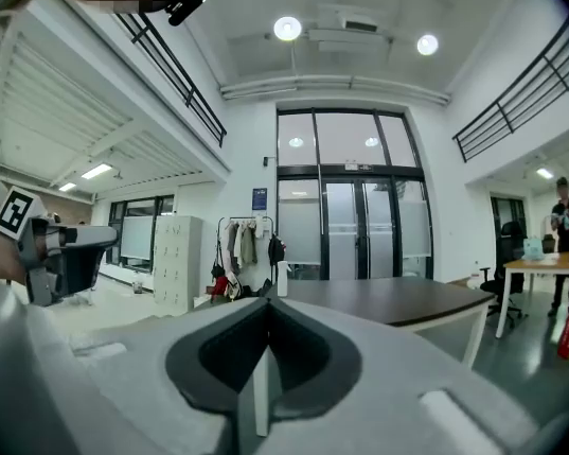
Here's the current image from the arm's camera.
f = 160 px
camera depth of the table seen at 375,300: 0.74 m
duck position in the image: not in the image
